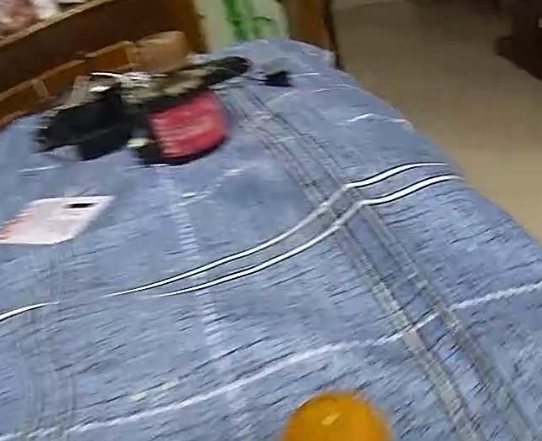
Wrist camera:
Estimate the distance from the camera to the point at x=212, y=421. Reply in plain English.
The camera sees the point at x=212, y=421 at a depth of 6.8 inches.
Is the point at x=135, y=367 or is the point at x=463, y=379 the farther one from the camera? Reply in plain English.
Of the point at x=135, y=367 and the point at x=463, y=379, the one with the larger depth is the point at x=135, y=367.
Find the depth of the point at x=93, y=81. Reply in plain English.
The estimated depth of the point at x=93, y=81 from the camera is 16.2 inches.
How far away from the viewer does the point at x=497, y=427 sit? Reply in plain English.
The z-distance from the camera to the point at x=497, y=427 is 5.6 inches.
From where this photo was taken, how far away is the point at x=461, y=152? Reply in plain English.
The distance between the lens and the point at x=461, y=152 is 75.1 inches.
